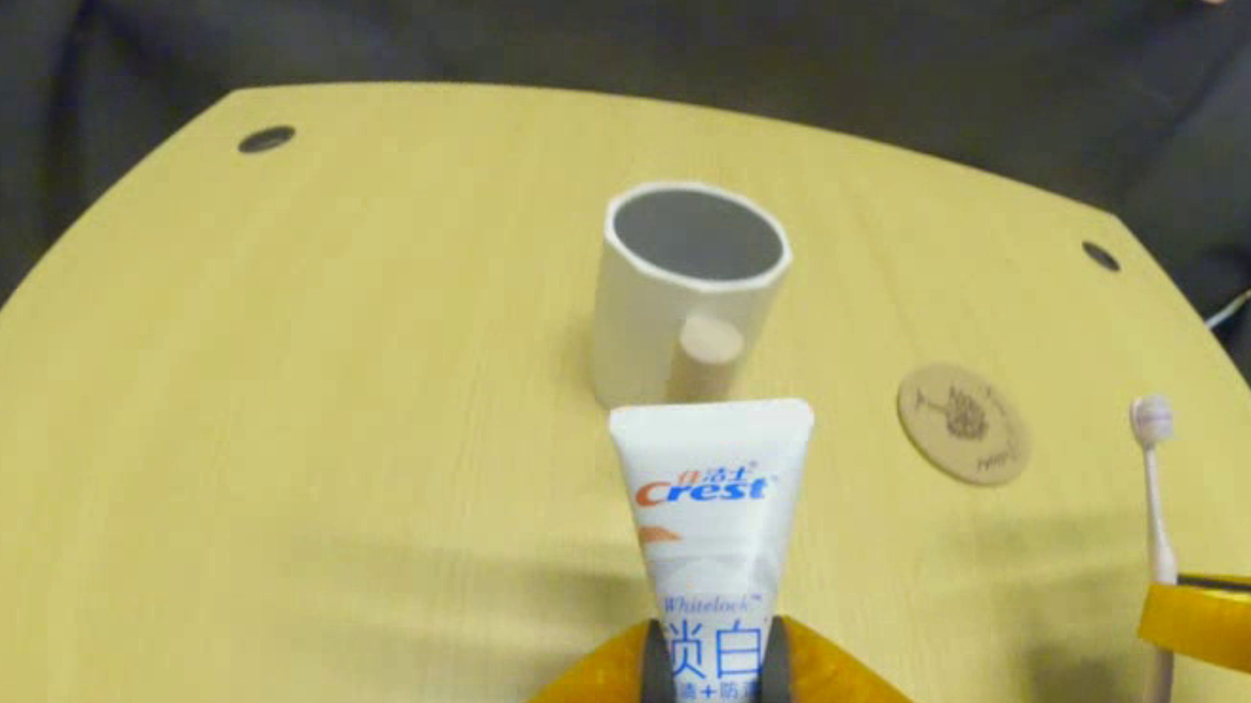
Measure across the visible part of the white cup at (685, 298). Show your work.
Physical size ≈ 7.1 cm
Opposite edges: (598, 288), (766, 308)
Apparent size = √((766 - 598)² + (308 - 288)²) = 169 px
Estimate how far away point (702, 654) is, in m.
0.118
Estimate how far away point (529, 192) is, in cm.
43.1
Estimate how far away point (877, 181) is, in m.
0.582
